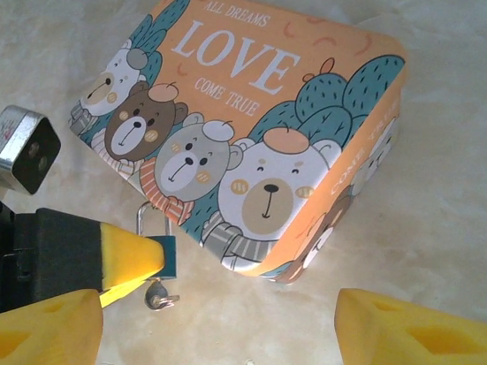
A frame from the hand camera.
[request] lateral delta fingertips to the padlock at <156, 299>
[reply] 3.9 cm left
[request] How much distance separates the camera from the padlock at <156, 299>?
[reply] 22.2 cm
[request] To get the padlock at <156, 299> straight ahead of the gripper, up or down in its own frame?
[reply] down
